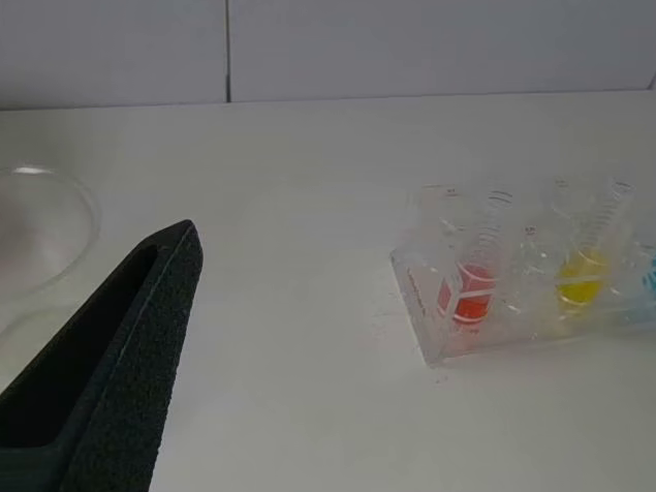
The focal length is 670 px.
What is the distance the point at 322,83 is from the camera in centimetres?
54.6

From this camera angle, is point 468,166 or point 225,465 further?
point 468,166

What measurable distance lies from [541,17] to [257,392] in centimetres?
37.8

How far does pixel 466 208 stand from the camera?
38.9 cm

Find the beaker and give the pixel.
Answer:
[2, 252]

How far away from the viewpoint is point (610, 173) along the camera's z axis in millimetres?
528

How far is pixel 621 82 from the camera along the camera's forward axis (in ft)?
1.998

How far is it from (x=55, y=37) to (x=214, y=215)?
0.161 metres

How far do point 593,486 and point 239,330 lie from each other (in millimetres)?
224

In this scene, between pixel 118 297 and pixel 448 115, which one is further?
pixel 448 115

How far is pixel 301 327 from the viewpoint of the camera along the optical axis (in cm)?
41.1

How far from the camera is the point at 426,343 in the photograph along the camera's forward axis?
40.4 centimetres

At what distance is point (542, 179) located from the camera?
517 millimetres

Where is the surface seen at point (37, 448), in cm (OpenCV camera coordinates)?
(-3.1, 2.2, 7.6)

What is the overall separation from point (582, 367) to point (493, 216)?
0.115 m

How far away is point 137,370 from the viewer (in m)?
0.094

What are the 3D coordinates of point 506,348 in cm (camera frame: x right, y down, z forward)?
(11.4, 6.5, 41.1)

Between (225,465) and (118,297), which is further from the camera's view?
(225,465)
